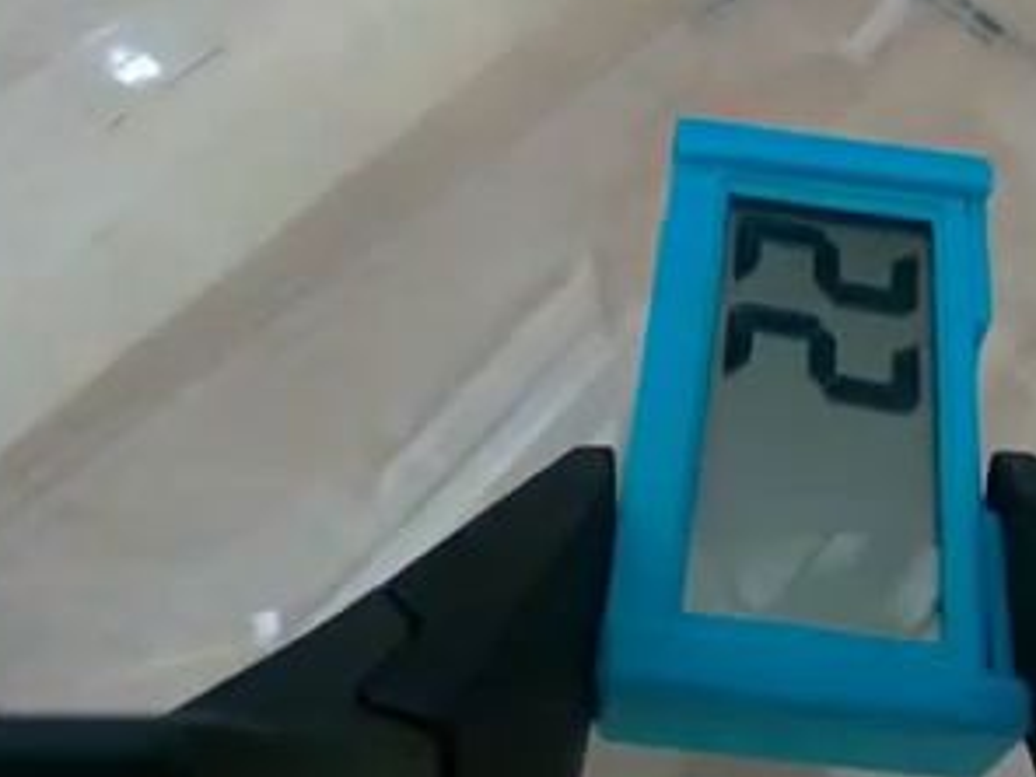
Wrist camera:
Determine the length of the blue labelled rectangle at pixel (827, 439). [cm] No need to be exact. 6 cm.
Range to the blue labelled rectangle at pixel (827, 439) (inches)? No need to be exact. 4 in.
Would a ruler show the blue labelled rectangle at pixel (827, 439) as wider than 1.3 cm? Yep.
